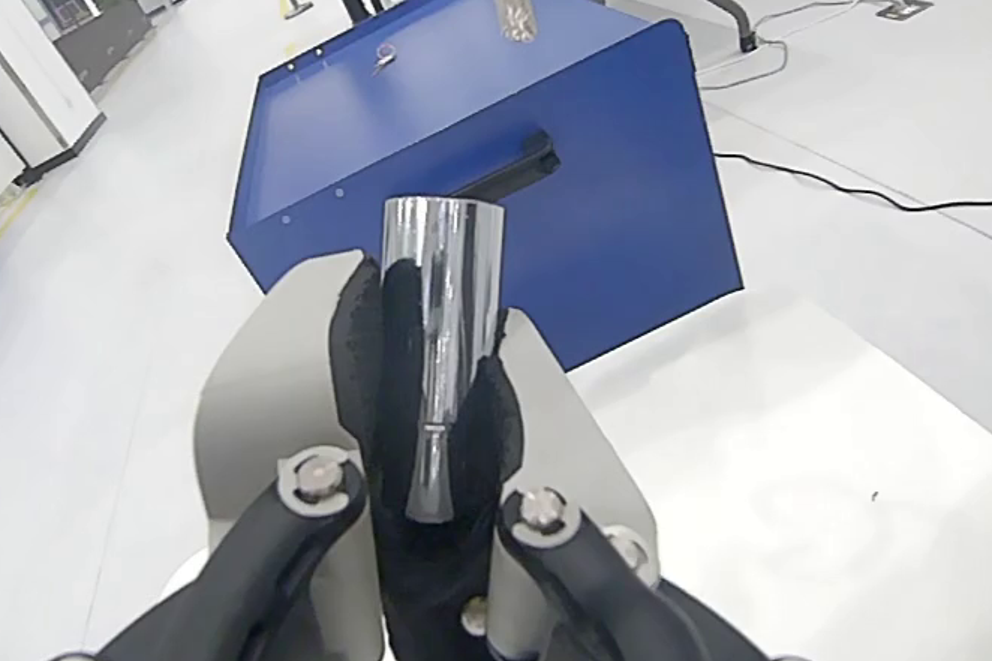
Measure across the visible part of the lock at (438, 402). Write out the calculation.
Actual size ≈ 5.0 cm
Opposite edges: (435, 522), (444, 197)
Size in the image = √((444 − 435)² + (522 − 197)²) = 325 px
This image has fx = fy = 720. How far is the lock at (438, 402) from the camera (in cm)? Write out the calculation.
Depth = focal length × actual size / size in the image = 720 × 5.0 / 325 = 11.1 cm
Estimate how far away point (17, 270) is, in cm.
410.8
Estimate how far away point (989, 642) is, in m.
0.34
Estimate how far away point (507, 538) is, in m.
0.08
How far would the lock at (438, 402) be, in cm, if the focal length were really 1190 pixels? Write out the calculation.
Depth = focal length × actual size / size in the image = 1190 × 5.0 / 325 = 18.3 cm
